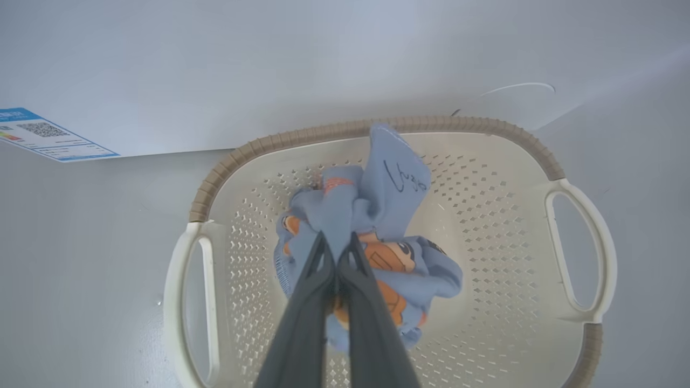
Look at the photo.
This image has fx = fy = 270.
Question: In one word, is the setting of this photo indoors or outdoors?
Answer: Indoors

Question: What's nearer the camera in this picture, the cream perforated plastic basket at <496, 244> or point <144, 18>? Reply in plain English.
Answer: From the camera's viewpoint, the closer of the cream perforated plastic basket at <496, 244> and point <144, 18> is point <144, 18>.

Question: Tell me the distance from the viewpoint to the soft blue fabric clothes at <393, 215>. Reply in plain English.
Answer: In camera coordinates, the soft blue fabric clothes at <393, 215> has a depth of 120 mm.

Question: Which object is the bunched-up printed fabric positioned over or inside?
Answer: The fabric is in the cream perforated basket.

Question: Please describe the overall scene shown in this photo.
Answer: A dark two-fingered gripper reaches toward a piece of blue fabric with an orange printed design. Beneath it is a cream perforated plastic basket with a handle on each side and a tan woven-look trim along its rim. A large white surface bearing a blue and white label with a printed code stands behind the basket.

